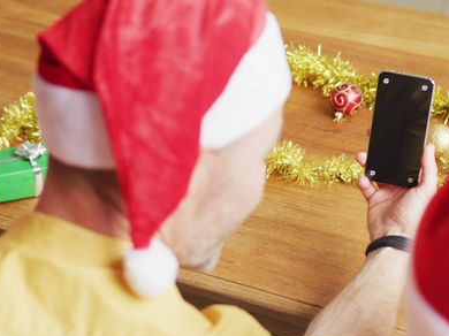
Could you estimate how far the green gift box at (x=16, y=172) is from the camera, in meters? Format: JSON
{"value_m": 1.942}
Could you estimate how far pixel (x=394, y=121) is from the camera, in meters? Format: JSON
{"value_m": 1.902}
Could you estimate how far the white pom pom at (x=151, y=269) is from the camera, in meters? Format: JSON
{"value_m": 1.454}
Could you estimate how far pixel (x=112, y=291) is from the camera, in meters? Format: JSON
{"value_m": 1.474}
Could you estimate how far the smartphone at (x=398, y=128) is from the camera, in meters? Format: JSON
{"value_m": 1.903}
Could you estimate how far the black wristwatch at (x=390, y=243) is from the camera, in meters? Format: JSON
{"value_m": 1.832}
